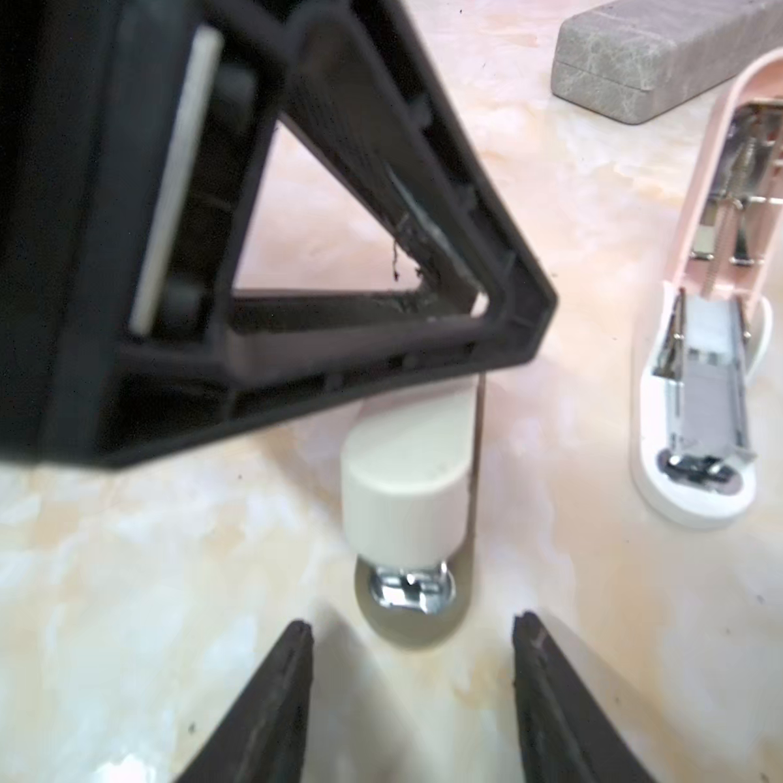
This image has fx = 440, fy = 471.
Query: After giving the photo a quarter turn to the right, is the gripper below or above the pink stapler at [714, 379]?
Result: above
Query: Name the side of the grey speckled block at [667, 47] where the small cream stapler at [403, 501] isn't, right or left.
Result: right
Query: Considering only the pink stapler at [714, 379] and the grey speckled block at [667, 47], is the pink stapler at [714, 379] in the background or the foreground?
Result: the foreground
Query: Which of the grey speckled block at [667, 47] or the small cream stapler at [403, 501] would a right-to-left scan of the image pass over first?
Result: the grey speckled block
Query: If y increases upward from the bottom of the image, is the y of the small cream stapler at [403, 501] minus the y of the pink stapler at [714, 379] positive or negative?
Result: negative
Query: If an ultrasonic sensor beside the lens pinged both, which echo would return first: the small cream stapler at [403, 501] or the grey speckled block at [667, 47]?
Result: the small cream stapler
